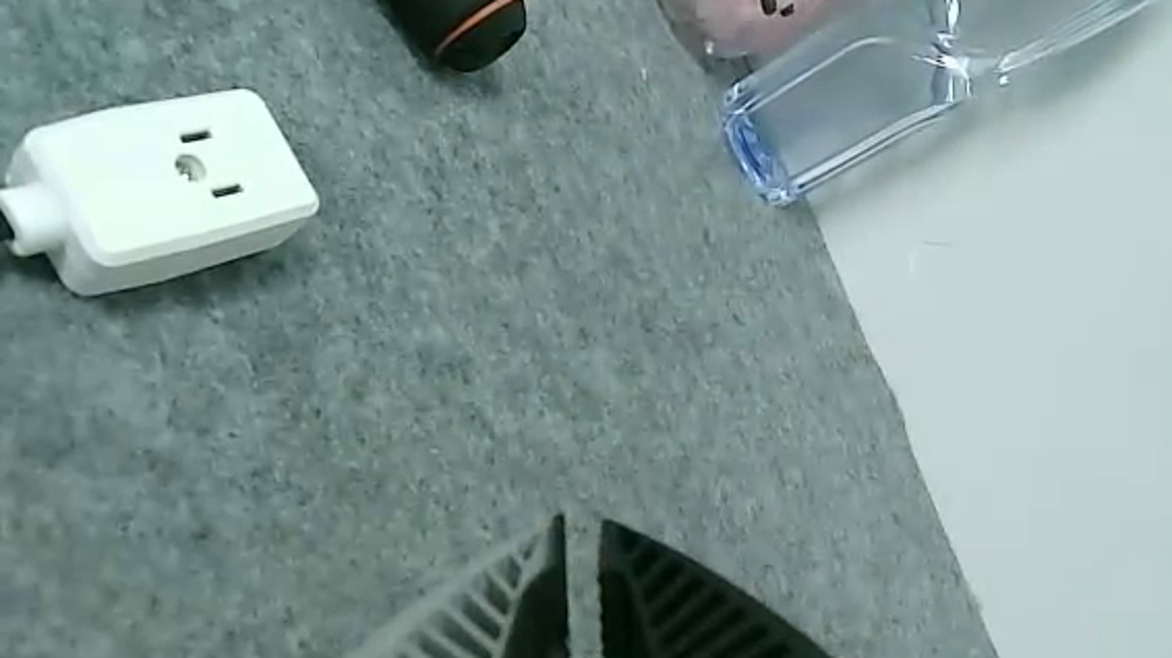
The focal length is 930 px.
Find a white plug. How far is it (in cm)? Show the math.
Pixel: (139, 195)
Edge pixels: (132, 105), (174, 276)
Apparent size = √((174 − 132)² + (276 − 105)²) = 176 px
True size ≈ 3.3 cm
Depth = focal length × true size ÷ apparent size = 930 × 3.3 ÷ 176 = 17.4 cm
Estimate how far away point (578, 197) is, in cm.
32.5
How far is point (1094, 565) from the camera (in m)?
0.447
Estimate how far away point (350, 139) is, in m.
0.248
